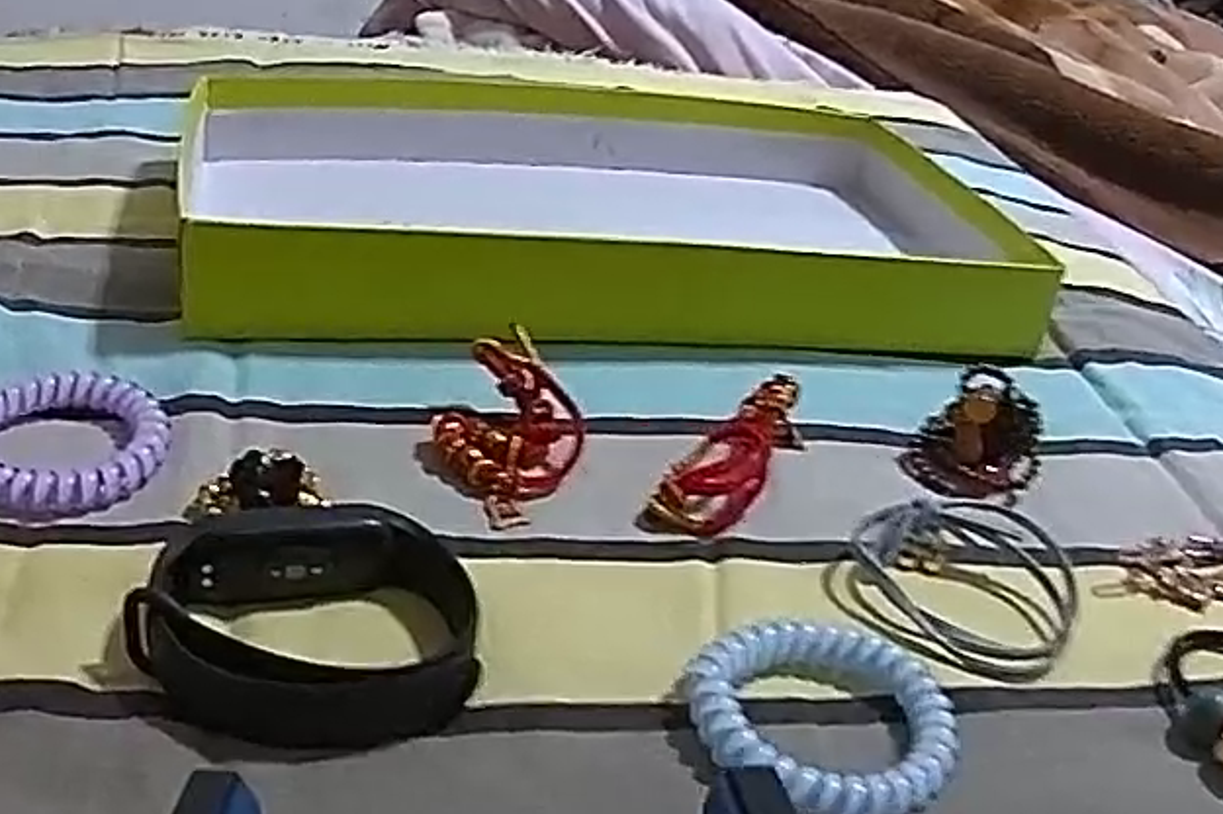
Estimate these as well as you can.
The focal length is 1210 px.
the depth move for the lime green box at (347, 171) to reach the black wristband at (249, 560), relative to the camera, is closer
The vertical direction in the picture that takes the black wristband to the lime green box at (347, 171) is up.
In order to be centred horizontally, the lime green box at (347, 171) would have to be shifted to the right.
